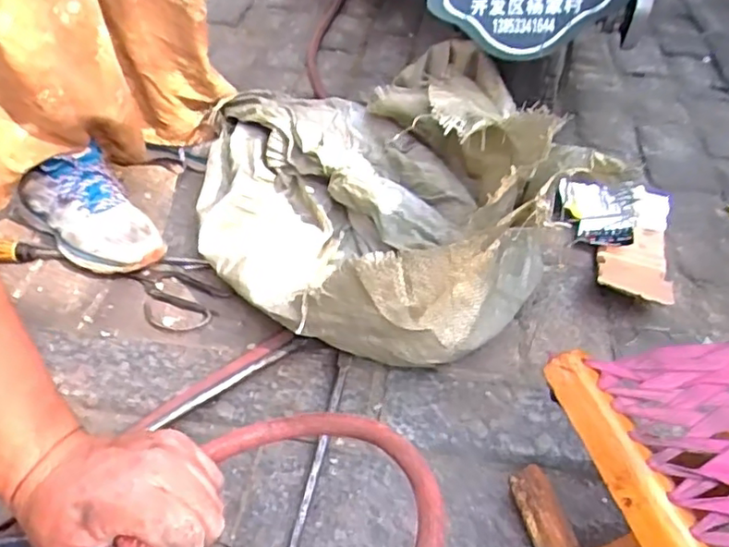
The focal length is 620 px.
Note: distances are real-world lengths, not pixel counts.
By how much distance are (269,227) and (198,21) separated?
0.279 metres

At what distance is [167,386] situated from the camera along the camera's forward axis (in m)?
0.652

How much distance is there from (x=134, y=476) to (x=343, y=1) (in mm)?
1511

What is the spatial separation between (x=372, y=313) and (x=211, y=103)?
1.597 feet

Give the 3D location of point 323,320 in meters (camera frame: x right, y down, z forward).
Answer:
(-0.039, 0.044, 0.584)

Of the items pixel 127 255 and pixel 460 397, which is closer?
pixel 460 397

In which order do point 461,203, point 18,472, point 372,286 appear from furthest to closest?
1. point 461,203
2. point 372,286
3. point 18,472

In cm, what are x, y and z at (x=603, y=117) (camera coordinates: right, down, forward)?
(44.5, -29.0, 114.8)

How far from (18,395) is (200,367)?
30.2cm

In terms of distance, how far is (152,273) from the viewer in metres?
0.788

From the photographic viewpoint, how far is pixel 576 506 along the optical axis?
0.562 meters

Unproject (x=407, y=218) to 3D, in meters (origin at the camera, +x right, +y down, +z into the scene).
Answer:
(0.052, -0.065, 0.732)

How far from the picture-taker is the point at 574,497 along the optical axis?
1.874ft

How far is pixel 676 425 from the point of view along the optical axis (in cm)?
40.9

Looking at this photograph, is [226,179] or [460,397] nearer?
[460,397]

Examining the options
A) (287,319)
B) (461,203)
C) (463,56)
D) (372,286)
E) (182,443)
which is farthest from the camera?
(463,56)

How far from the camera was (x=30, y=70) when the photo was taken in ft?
2.129

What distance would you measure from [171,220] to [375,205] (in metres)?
0.316

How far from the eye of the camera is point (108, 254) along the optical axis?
2.478 ft

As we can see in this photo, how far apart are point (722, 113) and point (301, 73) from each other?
2.630 ft

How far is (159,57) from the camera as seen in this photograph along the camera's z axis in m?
0.827

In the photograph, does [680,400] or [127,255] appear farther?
[127,255]

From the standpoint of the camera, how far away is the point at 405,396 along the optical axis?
64.5 centimetres
